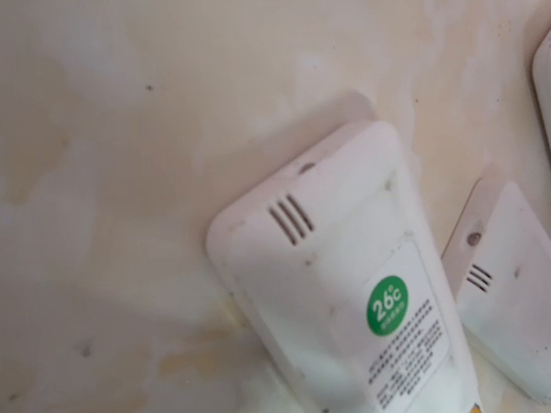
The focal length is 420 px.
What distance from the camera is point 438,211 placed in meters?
0.14

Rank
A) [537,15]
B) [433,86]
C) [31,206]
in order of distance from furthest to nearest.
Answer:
[537,15] > [433,86] > [31,206]

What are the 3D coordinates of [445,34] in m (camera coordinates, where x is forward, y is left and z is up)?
(0.131, -0.055, 0.052)

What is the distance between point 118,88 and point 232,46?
2.4 centimetres

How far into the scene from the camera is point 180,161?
0.10m

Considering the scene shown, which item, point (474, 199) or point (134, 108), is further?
point (474, 199)

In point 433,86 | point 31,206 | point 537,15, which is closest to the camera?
point 31,206

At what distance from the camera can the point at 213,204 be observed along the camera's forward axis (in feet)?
0.33

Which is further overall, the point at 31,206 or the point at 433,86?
the point at 433,86

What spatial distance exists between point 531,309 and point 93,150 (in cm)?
15.1

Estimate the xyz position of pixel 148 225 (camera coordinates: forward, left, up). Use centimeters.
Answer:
(9.3, 2.4, -0.4)

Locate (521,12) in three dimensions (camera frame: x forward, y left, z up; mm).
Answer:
(152, -97, 72)

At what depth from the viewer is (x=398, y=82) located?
12.3 centimetres

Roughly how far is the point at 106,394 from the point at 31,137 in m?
0.05

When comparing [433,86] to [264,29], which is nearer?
[264,29]

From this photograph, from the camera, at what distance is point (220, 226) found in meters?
0.09

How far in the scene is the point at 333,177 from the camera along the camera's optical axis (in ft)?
0.31

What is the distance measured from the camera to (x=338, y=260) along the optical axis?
0.10 metres

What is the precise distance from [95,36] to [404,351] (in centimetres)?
9.4

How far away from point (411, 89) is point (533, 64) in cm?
7.1

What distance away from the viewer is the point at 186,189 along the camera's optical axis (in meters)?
0.10

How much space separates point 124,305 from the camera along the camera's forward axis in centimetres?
9.2

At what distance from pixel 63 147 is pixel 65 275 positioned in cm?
2.1
